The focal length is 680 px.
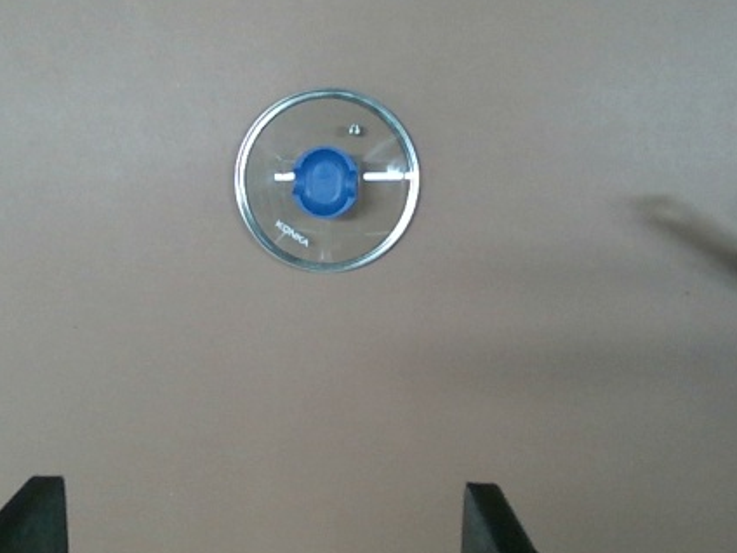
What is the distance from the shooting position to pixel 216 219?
25.09 inches

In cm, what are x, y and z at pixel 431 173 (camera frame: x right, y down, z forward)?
(5.9, -9.7, 64.0)

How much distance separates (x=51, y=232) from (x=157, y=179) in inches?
4.65

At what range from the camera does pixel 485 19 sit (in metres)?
0.624

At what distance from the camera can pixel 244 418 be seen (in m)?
0.664

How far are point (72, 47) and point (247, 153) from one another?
0.639 ft

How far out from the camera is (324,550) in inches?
26.99

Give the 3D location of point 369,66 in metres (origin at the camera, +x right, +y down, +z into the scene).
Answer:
(0.000, -0.195, 0.625)

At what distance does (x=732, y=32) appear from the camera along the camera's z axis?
63.4cm

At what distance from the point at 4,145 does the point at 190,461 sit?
0.361m

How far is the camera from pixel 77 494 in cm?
66.9

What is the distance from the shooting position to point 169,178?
630 mm

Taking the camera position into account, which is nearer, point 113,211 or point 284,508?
point 113,211

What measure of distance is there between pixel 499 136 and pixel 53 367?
0.490 metres

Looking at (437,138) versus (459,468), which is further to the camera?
(459,468)

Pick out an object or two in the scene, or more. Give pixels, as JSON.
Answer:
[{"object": "glass lid", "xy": [324, 181]}]

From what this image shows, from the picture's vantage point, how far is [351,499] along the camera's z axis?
0.679 m
